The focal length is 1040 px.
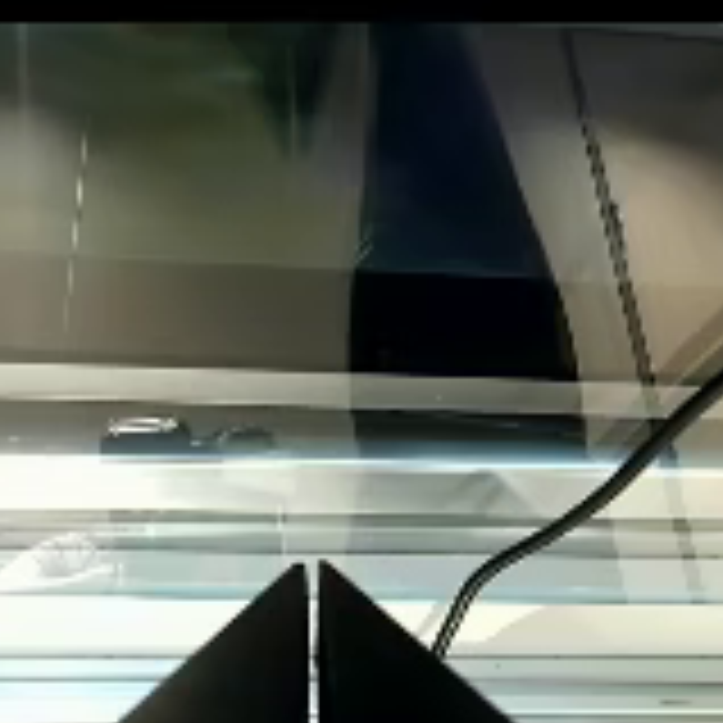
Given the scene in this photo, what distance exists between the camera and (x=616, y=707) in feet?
1.754

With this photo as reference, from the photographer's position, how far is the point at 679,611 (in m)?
0.471

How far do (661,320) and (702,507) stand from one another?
0.274 ft

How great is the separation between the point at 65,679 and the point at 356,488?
17.3 cm

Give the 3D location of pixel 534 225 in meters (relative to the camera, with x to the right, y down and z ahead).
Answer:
(0.070, -0.055, 0.442)

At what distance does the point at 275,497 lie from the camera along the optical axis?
408mm

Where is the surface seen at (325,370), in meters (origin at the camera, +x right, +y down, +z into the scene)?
(-0.014, 0.004, 0.400)

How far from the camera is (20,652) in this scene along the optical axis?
443 millimetres

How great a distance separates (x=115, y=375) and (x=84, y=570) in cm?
8.8

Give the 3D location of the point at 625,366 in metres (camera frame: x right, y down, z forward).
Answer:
(0.104, 0.002, 0.426)

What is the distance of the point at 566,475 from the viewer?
0.425m

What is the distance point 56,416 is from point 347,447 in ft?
0.365

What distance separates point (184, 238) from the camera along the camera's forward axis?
0.413 metres

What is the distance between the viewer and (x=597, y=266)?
0.442m

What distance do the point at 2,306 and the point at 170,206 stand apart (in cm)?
7.8

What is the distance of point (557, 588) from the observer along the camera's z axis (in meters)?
0.461

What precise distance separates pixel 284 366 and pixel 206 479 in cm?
5.3

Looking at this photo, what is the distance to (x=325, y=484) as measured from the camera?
0.408m
